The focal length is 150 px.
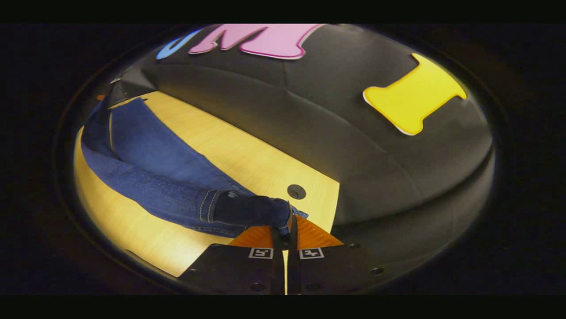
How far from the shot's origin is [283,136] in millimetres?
361

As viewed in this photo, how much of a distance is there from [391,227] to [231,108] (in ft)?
2.198

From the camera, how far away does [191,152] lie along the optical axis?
0.913 ft

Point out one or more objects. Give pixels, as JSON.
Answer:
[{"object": "waist", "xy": [252, 210]}]

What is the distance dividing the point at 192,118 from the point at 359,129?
454 millimetres

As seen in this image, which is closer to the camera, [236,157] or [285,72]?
[285,72]

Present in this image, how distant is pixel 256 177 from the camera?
0.327m

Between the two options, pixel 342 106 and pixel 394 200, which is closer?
pixel 342 106

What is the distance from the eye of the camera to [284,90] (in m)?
0.253

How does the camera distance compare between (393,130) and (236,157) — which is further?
(236,157)

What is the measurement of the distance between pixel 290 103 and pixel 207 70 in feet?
0.814

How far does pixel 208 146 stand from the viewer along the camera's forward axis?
312mm

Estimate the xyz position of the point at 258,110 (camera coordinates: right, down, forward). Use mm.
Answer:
(-62, -145, 315)

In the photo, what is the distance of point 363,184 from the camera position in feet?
1.216

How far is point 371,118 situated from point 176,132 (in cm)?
47.7

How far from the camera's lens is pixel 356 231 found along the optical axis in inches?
17.59

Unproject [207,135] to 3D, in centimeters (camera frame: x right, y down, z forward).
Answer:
(-20.5, -8.4, 33.3)

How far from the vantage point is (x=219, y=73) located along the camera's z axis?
25.3 cm
